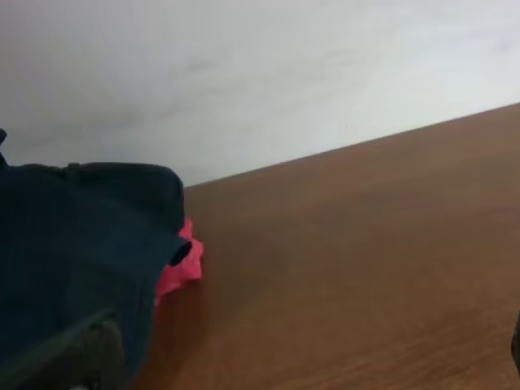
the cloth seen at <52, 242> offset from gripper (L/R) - left: 7.6 inches
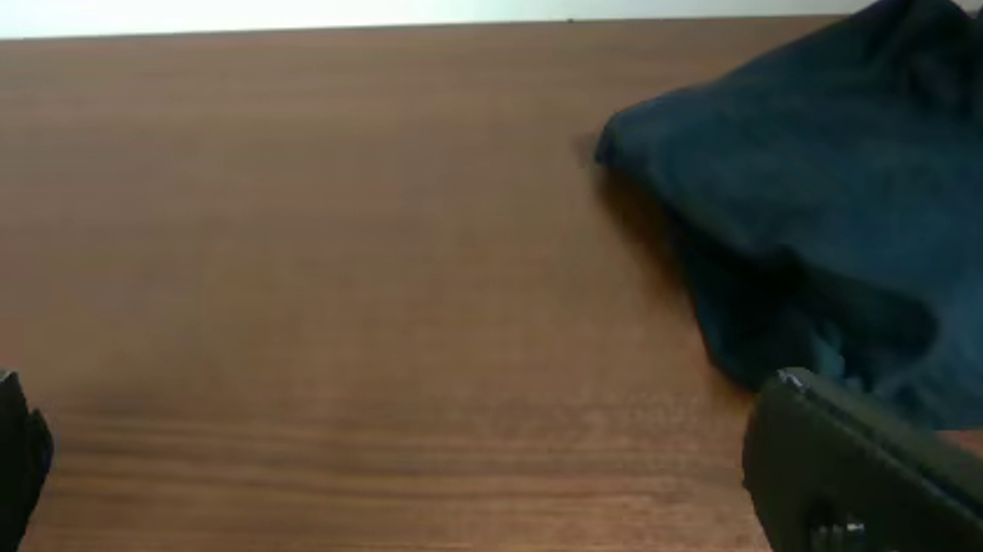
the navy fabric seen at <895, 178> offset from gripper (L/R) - right: 7.9 inches
